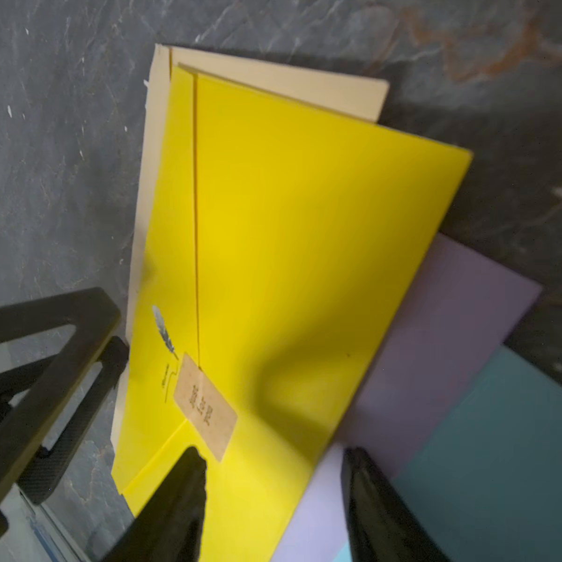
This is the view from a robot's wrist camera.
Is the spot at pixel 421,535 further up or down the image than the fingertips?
In the image, the spot at pixel 421,535 appears further down.

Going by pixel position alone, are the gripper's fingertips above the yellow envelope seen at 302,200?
No.

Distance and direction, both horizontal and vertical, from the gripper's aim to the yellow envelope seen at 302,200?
That's 0.2 inches right and 2.6 inches up.

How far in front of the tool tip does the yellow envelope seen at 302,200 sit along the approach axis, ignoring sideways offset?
Close to 1.2 inches.

